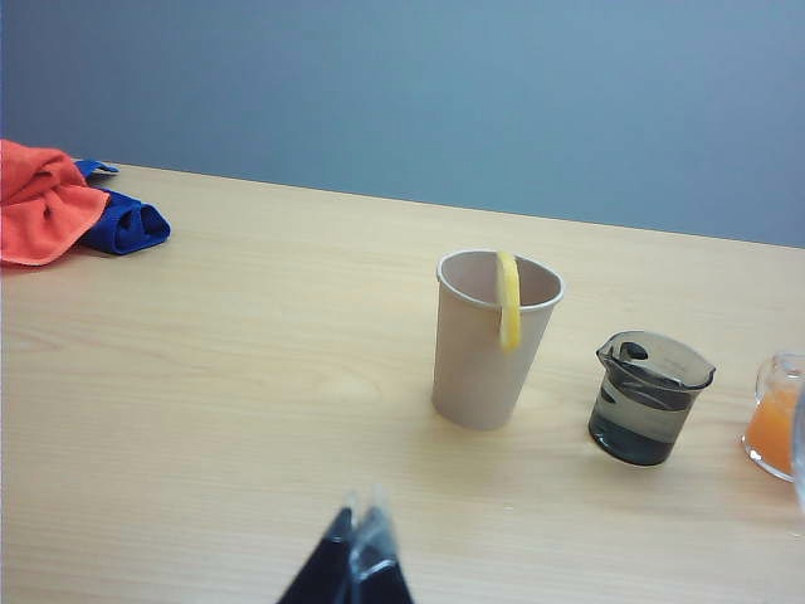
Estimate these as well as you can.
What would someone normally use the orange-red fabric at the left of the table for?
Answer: A cloth like that is normally used for wiping or drying things.
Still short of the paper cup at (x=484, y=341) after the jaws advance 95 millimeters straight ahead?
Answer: Yes.
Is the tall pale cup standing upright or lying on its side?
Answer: Standing upright
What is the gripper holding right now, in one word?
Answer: Nothing
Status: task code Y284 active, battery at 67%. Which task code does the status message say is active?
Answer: Y284
